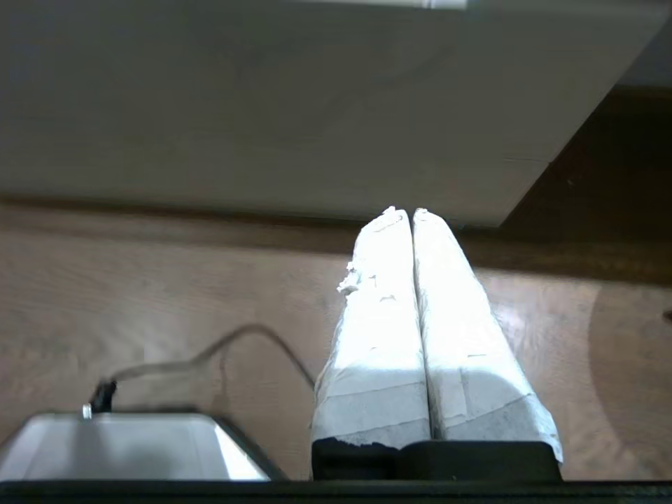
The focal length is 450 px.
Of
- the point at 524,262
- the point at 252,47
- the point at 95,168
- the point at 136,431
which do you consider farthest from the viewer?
the point at 524,262

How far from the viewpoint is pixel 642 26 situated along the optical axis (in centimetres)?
35.5

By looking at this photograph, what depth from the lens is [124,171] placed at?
762 millimetres

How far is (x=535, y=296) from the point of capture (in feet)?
2.820

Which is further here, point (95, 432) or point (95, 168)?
point (95, 168)

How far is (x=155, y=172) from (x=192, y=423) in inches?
15.64

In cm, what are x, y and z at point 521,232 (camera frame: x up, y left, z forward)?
(3.9, -37.6, 89.7)

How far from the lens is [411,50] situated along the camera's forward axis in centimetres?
41.3

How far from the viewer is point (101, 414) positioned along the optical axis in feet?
2.040

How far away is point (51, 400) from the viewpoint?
0.880 m

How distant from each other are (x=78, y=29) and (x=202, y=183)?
0.352 metres

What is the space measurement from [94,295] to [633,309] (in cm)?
106.5

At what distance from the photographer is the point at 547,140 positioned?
0.529 m

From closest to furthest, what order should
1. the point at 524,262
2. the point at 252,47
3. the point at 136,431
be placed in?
the point at 252,47 < the point at 136,431 < the point at 524,262

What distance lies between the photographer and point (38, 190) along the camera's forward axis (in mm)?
909

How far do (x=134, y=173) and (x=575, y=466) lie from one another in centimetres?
91.1

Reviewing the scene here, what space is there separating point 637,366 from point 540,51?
69.4 centimetres

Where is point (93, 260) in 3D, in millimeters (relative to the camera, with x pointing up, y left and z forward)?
(-18, 491, 956)

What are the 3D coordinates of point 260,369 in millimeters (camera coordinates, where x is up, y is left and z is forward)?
(-221, 141, 866)

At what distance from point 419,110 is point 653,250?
26.71 inches

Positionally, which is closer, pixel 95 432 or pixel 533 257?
pixel 95 432

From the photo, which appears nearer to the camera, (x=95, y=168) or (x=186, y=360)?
(x=95, y=168)

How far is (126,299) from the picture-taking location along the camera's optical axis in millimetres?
926
